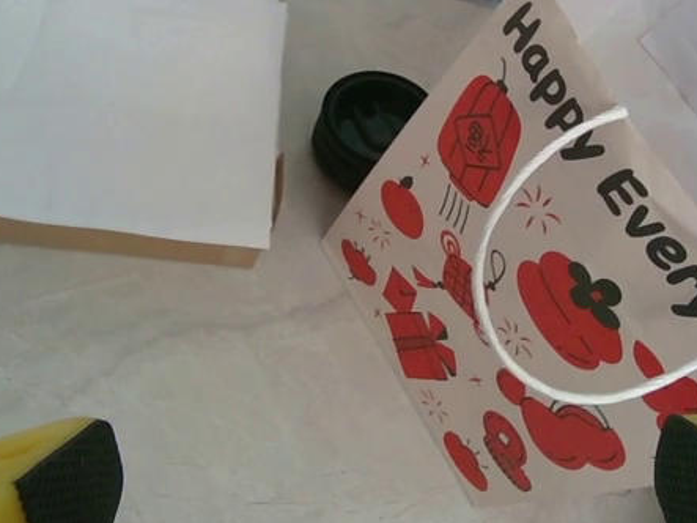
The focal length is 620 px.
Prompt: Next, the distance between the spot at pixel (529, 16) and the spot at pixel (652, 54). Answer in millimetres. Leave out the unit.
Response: 116

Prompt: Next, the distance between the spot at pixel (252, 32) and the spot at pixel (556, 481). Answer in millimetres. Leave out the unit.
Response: 339

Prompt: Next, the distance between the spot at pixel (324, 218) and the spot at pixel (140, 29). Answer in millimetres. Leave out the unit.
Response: 177

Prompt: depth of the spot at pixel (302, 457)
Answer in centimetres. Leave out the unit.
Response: 38.9

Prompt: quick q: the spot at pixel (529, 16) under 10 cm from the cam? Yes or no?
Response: No.

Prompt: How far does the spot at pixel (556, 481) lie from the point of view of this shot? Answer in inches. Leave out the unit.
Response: 13.0

